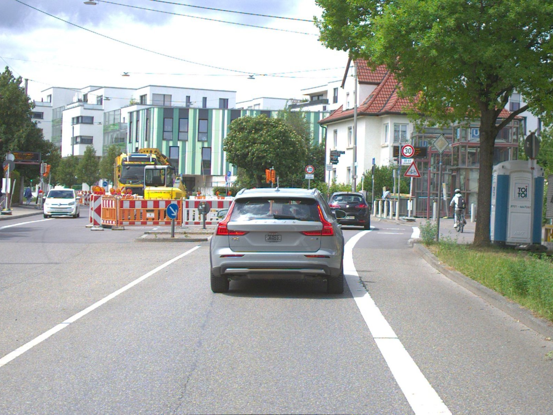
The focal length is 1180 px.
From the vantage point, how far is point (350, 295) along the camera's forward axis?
16.1 metres

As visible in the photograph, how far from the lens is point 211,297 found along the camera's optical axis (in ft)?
52.5

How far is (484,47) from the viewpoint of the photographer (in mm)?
25374

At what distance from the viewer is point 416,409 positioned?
818 cm

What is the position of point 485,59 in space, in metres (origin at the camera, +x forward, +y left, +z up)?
(25.64, -4.53, 3.17)

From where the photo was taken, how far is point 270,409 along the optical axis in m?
8.09

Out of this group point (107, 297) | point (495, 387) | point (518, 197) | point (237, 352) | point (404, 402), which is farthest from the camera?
point (518, 197)

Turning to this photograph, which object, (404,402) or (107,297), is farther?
(107,297)

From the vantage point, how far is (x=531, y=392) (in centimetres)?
898

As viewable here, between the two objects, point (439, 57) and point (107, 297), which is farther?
point (439, 57)

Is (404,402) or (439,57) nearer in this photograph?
(404,402)

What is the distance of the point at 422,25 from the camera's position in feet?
85.2

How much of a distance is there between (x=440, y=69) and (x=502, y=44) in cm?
147

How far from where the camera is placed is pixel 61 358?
1018cm

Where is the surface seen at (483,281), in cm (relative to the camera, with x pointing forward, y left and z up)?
(1793, -312, -111)

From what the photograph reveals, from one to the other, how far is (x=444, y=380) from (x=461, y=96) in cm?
2058

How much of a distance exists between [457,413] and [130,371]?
291 cm

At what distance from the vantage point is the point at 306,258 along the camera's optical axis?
15323mm

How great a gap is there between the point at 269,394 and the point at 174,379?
32.7 inches

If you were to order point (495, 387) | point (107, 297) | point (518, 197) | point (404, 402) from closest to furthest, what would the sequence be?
1. point (404, 402)
2. point (495, 387)
3. point (107, 297)
4. point (518, 197)

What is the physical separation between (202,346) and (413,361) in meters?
2.14

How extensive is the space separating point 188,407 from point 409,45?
64.5ft

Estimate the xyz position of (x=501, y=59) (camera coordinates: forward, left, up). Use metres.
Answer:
(25.45, -4.83, 3.16)
